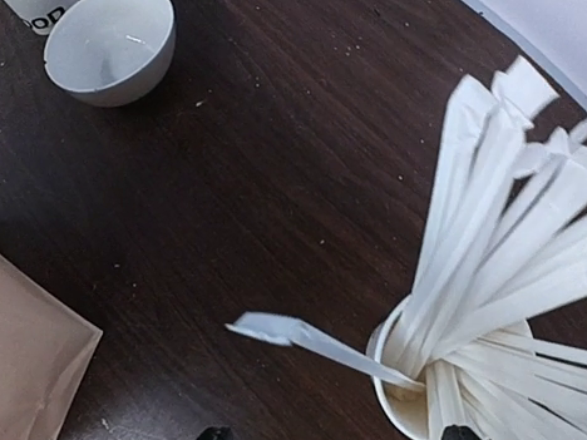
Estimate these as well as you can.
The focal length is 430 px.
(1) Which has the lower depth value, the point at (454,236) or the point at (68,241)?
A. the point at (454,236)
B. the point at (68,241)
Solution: A
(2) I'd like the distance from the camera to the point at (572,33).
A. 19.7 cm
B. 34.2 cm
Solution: B
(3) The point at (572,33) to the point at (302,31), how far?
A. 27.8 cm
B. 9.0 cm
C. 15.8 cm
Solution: A
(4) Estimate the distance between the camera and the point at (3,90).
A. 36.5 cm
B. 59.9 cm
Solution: A
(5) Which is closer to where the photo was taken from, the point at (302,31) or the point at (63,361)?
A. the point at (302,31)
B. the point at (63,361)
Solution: B
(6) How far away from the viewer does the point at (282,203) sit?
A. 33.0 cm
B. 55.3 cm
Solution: A
